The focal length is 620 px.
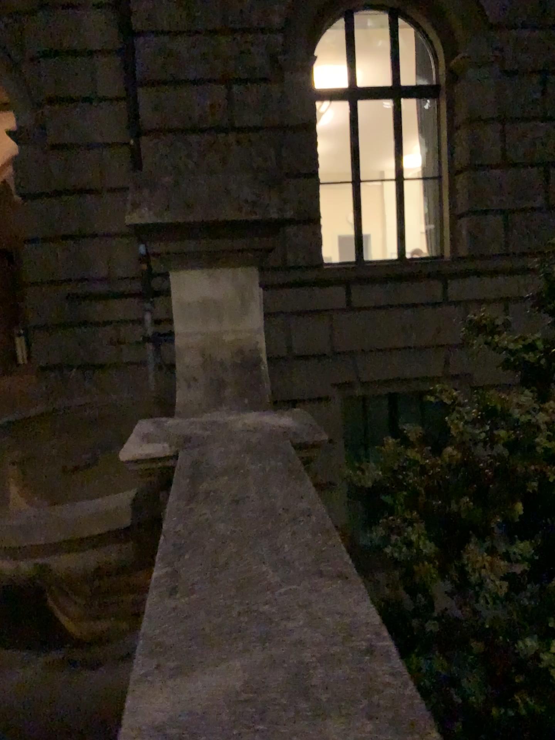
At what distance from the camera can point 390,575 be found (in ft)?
8.45

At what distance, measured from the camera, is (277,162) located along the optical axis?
9.57 feet

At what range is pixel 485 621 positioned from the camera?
1.95 m

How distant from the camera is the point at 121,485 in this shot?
2350mm

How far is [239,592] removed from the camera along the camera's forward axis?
0.95 meters

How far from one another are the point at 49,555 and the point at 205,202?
159cm

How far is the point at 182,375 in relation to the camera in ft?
8.89

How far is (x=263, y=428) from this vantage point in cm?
198

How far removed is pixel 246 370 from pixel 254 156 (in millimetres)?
1091

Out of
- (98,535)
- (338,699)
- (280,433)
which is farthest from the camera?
(98,535)

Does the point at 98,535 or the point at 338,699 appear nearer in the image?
the point at 338,699

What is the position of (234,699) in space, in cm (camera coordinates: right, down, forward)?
(-5, 38, 70)

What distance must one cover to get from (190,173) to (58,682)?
229 cm

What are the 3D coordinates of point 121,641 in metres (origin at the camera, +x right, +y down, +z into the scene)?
(-0.68, 1.23, 2.72)

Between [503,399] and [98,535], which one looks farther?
[98,535]

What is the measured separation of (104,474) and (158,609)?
153 cm

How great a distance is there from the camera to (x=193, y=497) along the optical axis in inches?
55.9

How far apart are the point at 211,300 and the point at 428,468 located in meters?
1.27

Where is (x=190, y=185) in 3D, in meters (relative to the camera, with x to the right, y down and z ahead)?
(-0.39, -0.82, 2.86)

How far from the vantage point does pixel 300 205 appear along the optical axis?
276cm

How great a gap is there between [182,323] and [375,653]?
2.16m

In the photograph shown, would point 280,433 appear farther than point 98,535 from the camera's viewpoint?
No

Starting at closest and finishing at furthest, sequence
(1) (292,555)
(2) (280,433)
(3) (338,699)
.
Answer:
(3) (338,699) < (1) (292,555) < (2) (280,433)
